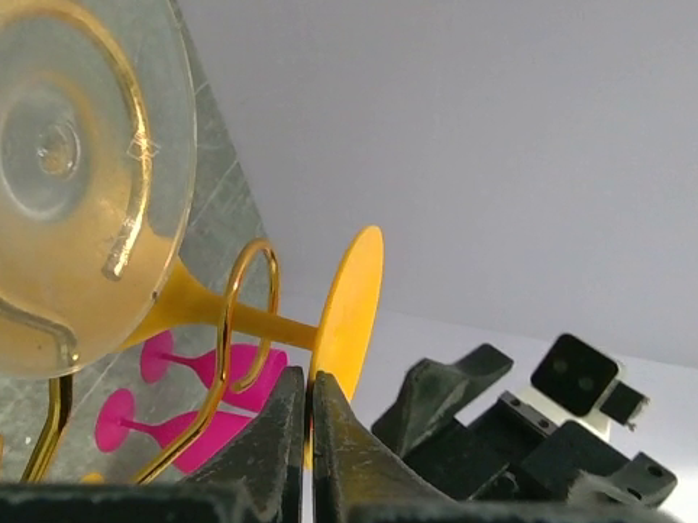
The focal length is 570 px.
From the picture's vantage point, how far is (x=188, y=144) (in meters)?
0.115

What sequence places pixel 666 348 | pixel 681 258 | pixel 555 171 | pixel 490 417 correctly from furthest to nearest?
1. pixel 666 348
2. pixel 681 258
3. pixel 555 171
4. pixel 490 417

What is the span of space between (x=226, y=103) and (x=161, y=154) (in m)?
0.698

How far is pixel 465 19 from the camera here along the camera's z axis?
0.583 meters

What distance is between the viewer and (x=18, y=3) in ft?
0.241

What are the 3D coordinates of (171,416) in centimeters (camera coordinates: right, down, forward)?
(-25.1, 21.9, 77.5)

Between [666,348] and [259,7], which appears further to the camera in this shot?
[666,348]

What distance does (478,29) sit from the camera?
1.929ft

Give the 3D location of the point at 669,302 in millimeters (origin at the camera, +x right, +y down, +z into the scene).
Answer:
(478, 62, 870)

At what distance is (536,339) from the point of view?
3.502 feet

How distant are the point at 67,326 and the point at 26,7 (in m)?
0.047

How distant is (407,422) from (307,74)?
523 millimetres

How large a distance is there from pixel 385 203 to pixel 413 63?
0.832ft

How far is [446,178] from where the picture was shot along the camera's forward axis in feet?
2.557

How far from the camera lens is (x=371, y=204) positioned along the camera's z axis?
0.870 metres

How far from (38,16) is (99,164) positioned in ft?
0.084

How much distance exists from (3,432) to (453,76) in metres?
0.572

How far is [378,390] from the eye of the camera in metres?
1.041

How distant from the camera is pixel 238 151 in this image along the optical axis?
2.768 feet

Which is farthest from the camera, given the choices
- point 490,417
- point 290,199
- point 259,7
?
point 290,199

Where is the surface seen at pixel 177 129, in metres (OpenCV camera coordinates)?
(-0.034, -0.026, 0.111)

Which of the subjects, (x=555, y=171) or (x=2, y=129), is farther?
(x=555, y=171)
